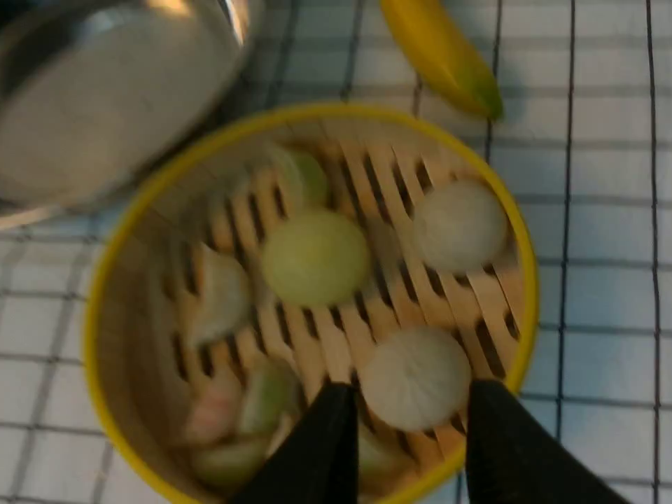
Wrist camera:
Of the spot at pixel (12, 464) and the spot at pixel (330, 464), the one in front from the camera's view is the spot at pixel (330, 464).
In this image, the depth of the spot at pixel (556, 375) is roughly 32.7 cm.
The distance between the camera and the spot at pixel (634, 178) comes out to 35.6 cm.
The depth at the spot at pixel (234, 446) is 30.5 cm.
The spot at pixel (234, 446) and the spot at pixel (12, 464) sit about 15.2 cm from each other.
